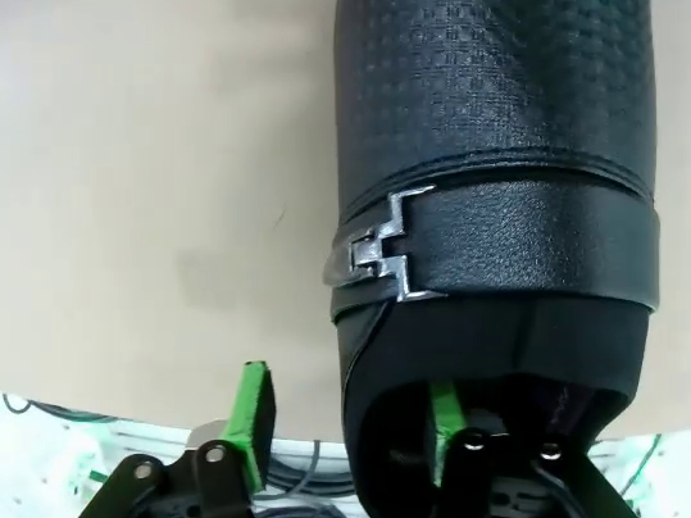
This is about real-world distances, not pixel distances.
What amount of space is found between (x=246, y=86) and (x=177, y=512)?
0.14 metres

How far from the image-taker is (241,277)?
0.20 metres

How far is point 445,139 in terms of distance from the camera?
3.64 inches

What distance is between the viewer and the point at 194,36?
0.483 ft

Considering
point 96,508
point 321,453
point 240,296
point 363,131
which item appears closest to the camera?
point 96,508

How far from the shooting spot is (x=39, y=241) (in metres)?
0.20

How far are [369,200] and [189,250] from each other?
0.11 metres

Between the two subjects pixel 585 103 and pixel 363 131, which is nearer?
pixel 585 103

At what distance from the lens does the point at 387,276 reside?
3.80 inches

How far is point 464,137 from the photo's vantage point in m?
0.09

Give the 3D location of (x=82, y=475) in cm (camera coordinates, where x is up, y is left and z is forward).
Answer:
(-26.0, 32.2, 46.5)

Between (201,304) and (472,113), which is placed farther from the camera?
(201,304)

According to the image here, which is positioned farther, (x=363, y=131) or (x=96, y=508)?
(x=363, y=131)

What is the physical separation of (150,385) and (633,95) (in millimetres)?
251

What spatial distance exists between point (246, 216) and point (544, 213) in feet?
0.41

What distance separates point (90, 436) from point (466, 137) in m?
0.57

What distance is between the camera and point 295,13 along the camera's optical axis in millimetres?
142

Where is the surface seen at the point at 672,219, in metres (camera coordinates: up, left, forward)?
(0.018, -0.138, 0.163)

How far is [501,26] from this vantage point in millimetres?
88

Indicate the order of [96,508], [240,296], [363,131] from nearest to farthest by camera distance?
[96,508], [363,131], [240,296]

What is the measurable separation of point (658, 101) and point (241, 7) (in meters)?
0.15

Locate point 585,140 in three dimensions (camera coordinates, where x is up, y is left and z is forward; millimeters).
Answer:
(24, -49, 84)

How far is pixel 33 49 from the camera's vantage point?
0.490 ft
